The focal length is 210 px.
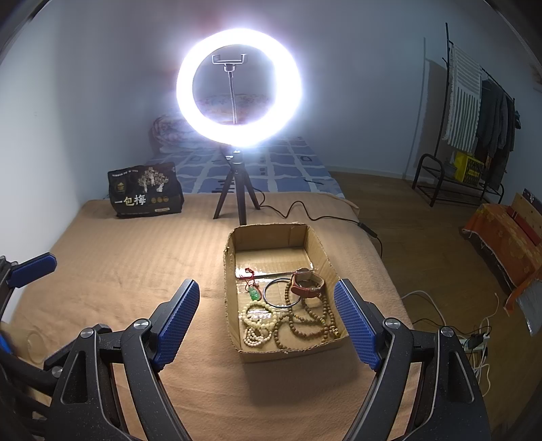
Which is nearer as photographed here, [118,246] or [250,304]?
[250,304]

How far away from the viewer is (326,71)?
126.1cm

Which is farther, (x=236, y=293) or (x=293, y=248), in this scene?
(x=293, y=248)

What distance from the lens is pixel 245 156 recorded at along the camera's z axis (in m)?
1.03

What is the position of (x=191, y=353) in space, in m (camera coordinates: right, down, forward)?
(-0.115, 0.196, 0.261)

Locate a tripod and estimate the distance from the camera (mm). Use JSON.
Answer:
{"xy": [239, 179], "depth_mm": 470}

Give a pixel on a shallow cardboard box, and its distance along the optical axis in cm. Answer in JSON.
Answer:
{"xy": [321, 253], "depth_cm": 37.4}

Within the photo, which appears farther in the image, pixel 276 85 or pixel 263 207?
pixel 263 207

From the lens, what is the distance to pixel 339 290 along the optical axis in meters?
0.11

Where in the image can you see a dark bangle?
[279,294]

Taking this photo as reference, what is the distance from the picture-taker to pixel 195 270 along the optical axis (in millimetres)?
403

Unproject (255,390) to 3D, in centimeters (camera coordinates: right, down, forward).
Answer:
(-1.6, 22.8, 22.2)

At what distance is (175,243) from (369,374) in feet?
1.58

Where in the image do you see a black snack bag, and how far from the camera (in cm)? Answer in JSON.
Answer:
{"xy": [145, 195], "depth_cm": 53.0}

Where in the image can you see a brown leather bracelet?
(307, 283)

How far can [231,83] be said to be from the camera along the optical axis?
13.65 inches

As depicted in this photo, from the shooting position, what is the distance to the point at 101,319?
0.27 metres

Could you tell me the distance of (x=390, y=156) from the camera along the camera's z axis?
5.433ft

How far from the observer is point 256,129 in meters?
0.40

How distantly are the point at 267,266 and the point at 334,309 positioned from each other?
15.7cm

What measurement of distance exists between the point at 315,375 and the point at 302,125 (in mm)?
1681

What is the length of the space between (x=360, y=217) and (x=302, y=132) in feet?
2.87
